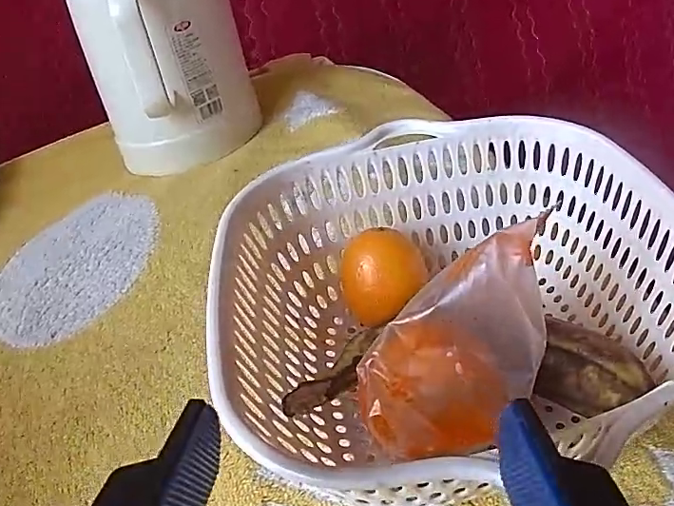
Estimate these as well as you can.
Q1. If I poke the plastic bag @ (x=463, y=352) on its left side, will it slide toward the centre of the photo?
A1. No.

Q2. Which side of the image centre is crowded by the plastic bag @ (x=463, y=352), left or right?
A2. Right.

